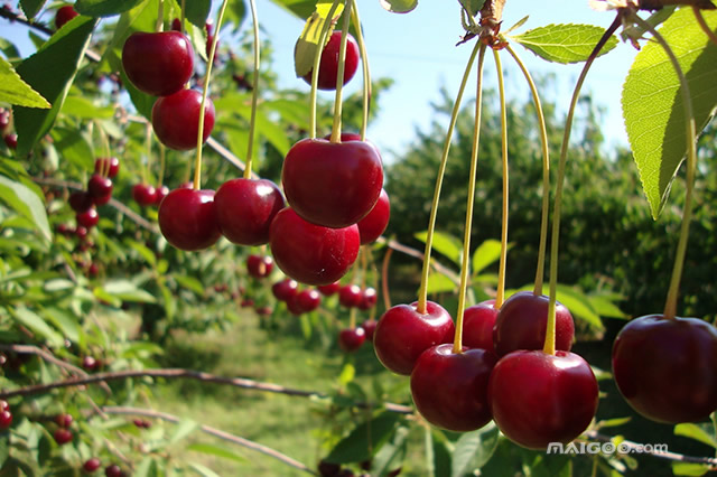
physical length of the cherry stem at pixel (559, 185) ... 7 cm
the cherry at pixel (542, 396) grip opening ... 2 cm
line length the cherry stem at pixel (559, 185) to the cherry at pixel (542, 396) ... 4 cm
